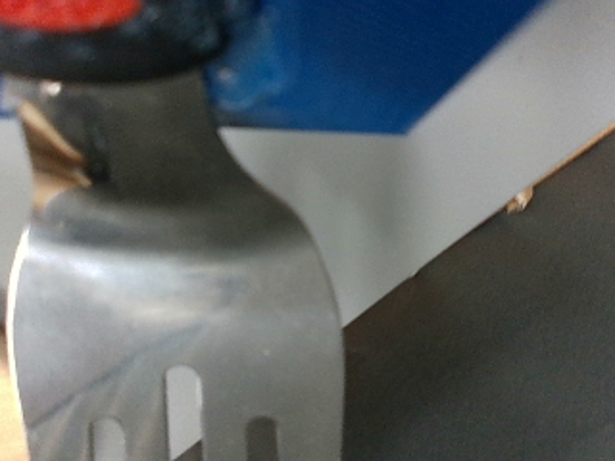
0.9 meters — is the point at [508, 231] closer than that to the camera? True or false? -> True
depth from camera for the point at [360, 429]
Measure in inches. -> 13.9 inches
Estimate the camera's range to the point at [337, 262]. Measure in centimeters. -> 15.5 centimeters
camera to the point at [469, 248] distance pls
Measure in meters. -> 0.420 meters
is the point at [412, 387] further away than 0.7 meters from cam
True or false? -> False
